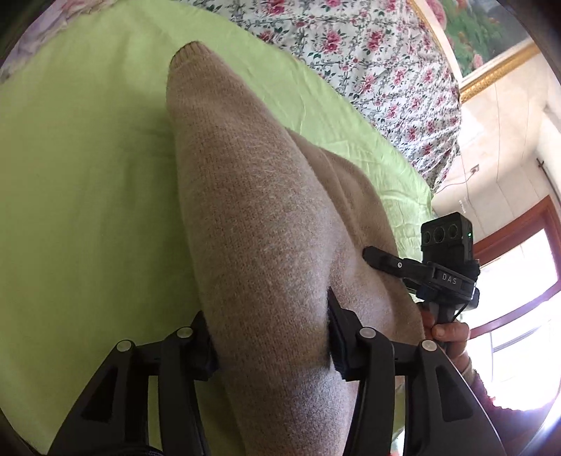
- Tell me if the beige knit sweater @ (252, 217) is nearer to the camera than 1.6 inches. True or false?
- false
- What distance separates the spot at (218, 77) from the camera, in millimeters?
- about 103 millimeters
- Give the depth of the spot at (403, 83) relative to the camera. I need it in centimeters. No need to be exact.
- about 40 centimeters
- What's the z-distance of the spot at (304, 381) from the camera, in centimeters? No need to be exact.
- about 8 centimeters
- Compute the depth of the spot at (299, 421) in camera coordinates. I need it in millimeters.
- about 69 millimeters
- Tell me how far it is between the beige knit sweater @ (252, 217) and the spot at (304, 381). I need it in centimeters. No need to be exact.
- about 7 centimeters
